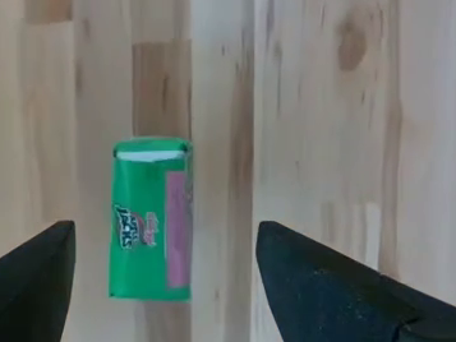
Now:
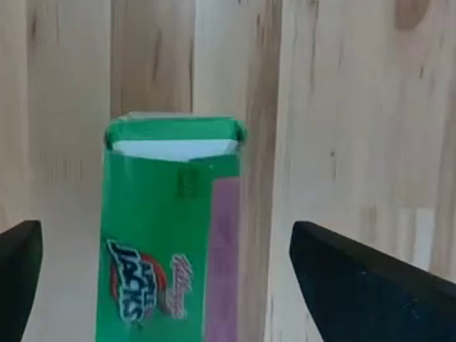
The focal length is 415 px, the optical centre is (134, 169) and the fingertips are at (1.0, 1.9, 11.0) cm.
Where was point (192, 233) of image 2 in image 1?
[156, 199]
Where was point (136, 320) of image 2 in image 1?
[128, 248]
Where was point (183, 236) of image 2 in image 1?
[151, 201]
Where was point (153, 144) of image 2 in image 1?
[138, 153]
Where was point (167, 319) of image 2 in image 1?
[145, 247]
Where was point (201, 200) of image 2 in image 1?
[160, 182]
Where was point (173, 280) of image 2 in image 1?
[147, 225]
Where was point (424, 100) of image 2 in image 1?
[366, 120]
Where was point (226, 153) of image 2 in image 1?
[176, 158]
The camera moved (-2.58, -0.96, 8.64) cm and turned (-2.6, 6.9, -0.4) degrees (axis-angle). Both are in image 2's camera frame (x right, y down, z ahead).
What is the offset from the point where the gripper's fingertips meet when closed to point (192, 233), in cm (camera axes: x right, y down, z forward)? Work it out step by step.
Match in image 1: (156, 199)
Lens distortion: small
Corrected for the turn = (156, 199) rotated by (2.6, -6.9, 0.4) degrees = (106, 180)
Parallax in x = 106 - 192 = -86 px
Pixels from centre = 106 - 134 = -28 px
Depth = (focal length * move right - pixels from centre * move ahead) / parallax = (415 * (-2.58) - (-28) * 8.64) / (-86) = (-1070.7 - (-241.92)) / (-86) = -828.78 / (-86) = 9.6 cm
Right of the camera = (x - centre x) * depth / focal length = (192 - 134) * 9.6 / 415 = 1.3 cm
Down from the camera = (y - centre y) * depth / focal length = (233 - 169) * 9.6 / 415 = 1.5 cm
From the fingertips = (right, down, depth) - fingertips = (1.3, 1.5, 9.6) - (1.0, 1.9, 11.0) = (0.3, -0.4, -1.4) cm
If I closed now, would that point be between the fingertips? yes
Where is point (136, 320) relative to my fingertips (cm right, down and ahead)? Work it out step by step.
Match in image 1: (128, 248)
Lens distortion: small
Corrected for the turn = (128, 248) rotated by (2.6, -6.9, 0.4) degrees = (77, 229)
Parallax in y = 229 - 320 = -91 px
Pixels from centre = 229 - 169 = 60 px
Depth = (focal length * move down - pixels from centre * move ahead) / parallax = (415 * (-0.96) - 60 * 8.64) / (-91) = (-398.4 - 518.4) / (-91) = -916.8 / (-91) = 10.1 cm
Right of the camera = (x - centre x) * depth / focal length = (136 - 134) * 10.1 / 415 = 0.0 cm
Down from the camera = (y - centre y) * depth / focal length = (320 - 169) * 10.1 / 415 = 3.7 cm
From the fingertips = (right, down, depth) - fingertips = (0.0, 3.7, 10.1) - (1.0, 1.9, 11.0) = (-1.0, 1.8, -0.9) cm
If I closed now, would that point be between the fingertips? maybe
